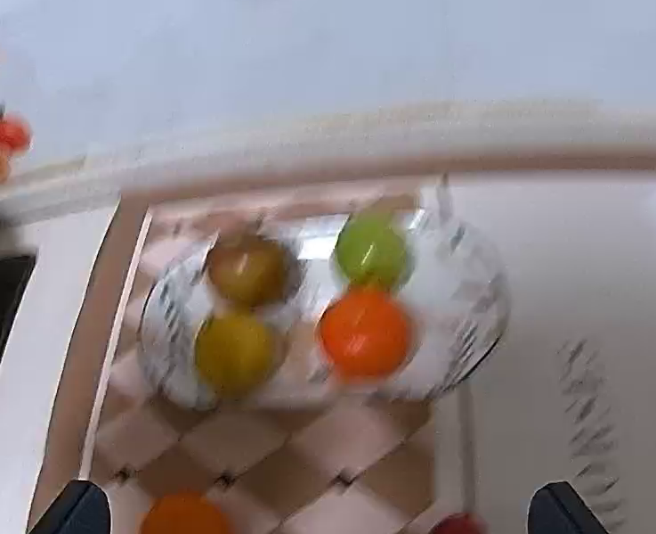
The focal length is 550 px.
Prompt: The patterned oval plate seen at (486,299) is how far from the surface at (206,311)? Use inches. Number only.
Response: 8.7

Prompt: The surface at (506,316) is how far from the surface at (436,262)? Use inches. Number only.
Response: 2.7

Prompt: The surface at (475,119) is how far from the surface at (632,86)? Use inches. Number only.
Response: 6.2

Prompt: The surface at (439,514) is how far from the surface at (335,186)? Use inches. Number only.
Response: 12.1

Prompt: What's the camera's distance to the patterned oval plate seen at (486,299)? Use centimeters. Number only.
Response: 38.8

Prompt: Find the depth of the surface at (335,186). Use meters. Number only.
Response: 0.514

